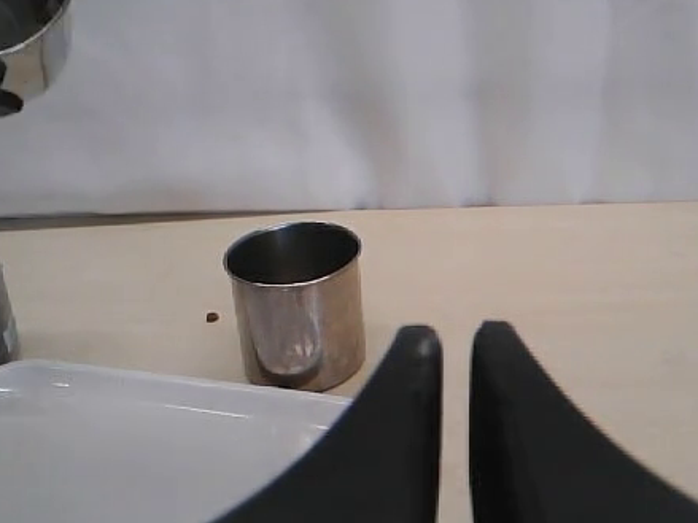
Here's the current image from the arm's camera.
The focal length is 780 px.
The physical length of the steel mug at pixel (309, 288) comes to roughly eleven centimetres.
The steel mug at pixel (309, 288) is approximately seven centimetres in width.
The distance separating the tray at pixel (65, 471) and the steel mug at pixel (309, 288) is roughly sixteen centimetres.
